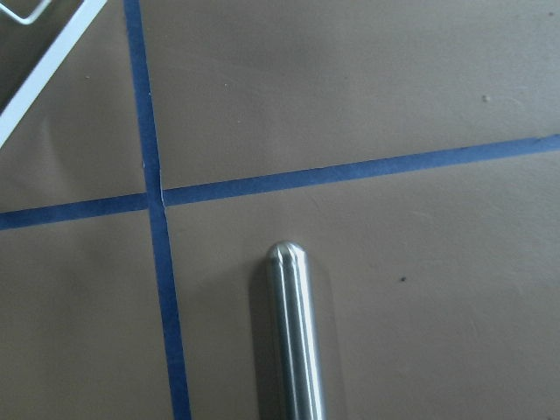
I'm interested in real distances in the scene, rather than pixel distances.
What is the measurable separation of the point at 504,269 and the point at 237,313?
0.159 meters

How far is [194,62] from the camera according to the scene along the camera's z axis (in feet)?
0.811

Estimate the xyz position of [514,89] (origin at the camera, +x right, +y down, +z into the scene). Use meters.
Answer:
(0.145, -0.076, 0.250)

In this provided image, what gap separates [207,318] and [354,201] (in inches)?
4.30

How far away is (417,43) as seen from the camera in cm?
25.2

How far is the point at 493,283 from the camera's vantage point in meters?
0.239

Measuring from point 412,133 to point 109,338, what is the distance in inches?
8.42

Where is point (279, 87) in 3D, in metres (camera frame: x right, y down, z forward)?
(-0.001, -0.076, 0.247)

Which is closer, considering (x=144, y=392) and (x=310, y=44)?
(x=144, y=392)

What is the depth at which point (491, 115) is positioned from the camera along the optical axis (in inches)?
9.78

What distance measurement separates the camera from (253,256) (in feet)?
0.779

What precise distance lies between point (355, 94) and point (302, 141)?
0.143ft

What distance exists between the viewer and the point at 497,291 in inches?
9.40

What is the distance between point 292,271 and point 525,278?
5.49 inches

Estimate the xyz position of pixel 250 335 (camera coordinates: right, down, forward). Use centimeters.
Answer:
(-1.7, 7.1, 23.3)

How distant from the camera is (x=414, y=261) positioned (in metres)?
0.239

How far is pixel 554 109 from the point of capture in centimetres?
25.0

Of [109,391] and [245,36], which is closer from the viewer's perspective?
[109,391]

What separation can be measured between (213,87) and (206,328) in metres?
0.143

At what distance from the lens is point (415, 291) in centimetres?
23.8
